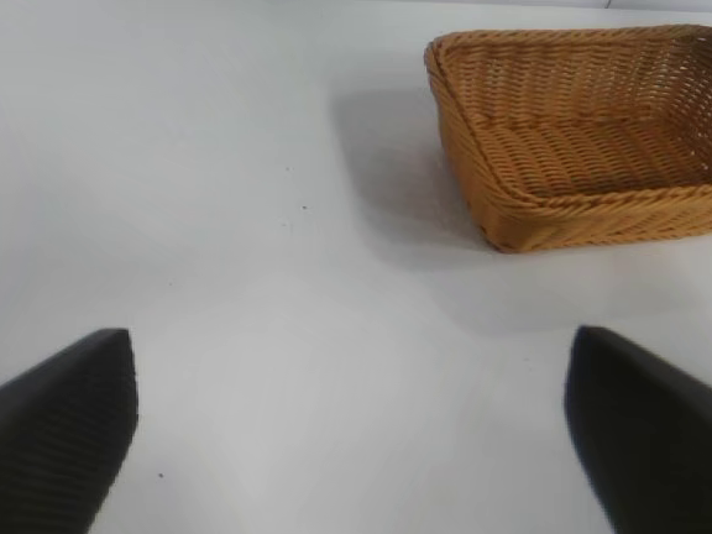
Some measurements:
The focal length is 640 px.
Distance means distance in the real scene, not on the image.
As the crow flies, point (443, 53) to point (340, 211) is 5.6 inches.
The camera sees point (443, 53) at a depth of 18.9 inches.
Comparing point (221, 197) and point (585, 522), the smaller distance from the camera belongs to point (585, 522).
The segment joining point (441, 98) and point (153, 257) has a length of 9.3 inches.
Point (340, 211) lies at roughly 19.3 inches from the camera.
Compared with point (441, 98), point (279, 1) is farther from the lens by 7.1 inches.
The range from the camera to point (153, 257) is 17.5 inches.
